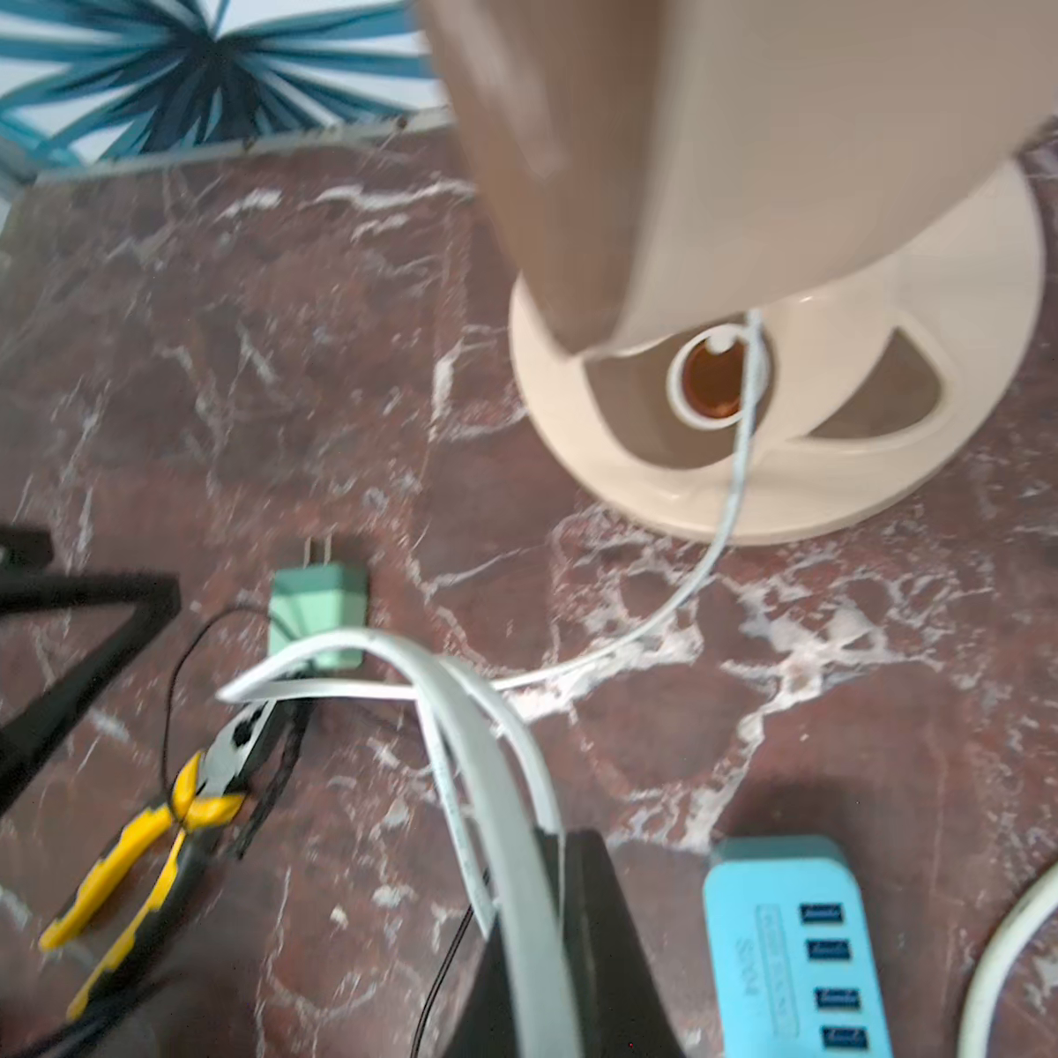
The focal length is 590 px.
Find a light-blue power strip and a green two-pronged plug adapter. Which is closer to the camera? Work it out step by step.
Light-blue power strip: at (781, 894), depth: about 19.5 cm
Green two-pronged plug adapter: at (317, 600), depth: about 28.3 cm
Depths: 19.5 < 28.3
Closer to the camera: light-blue power strip
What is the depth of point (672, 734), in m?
0.24
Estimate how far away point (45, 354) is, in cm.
44.6
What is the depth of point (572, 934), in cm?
7.0
